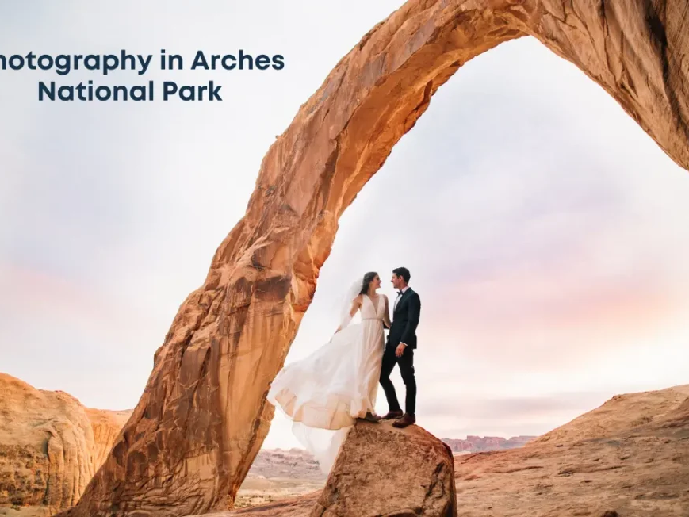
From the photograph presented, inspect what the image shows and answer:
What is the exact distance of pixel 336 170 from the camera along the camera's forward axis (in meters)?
15.2

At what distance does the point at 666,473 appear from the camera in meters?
6.23

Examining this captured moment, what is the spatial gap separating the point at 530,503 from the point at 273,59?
11.7 meters

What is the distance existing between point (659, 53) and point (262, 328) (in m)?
9.90

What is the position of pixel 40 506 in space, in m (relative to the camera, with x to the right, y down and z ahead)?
(-8.32, 6.77, 15.74)

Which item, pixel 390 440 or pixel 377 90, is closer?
pixel 390 440

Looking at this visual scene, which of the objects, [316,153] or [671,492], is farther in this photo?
[316,153]

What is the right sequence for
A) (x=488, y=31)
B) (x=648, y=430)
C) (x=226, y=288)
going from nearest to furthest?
(x=648, y=430)
(x=488, y=31)
(x=226, y=288)

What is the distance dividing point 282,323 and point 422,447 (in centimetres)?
893

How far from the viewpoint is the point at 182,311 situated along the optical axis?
53.0 ft

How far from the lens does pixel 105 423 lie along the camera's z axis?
22.7m

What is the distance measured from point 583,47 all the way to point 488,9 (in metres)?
2.77

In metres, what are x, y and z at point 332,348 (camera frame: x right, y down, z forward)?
(-0.12, 0.93, 5.94)

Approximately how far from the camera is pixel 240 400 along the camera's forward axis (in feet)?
45.1

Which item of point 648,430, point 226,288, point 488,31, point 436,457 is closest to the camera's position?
point 436,457

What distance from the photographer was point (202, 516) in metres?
10.7

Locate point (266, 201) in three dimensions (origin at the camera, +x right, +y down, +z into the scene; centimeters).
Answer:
(-226, -163, 1653)

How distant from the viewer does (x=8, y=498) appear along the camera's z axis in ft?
50.0

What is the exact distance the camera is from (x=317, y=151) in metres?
15.3

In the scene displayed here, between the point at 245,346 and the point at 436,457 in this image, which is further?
the point at 245,346

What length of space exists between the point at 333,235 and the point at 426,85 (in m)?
4.61

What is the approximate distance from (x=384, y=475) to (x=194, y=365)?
32.8 ft

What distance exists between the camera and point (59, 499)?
1616 centimetres
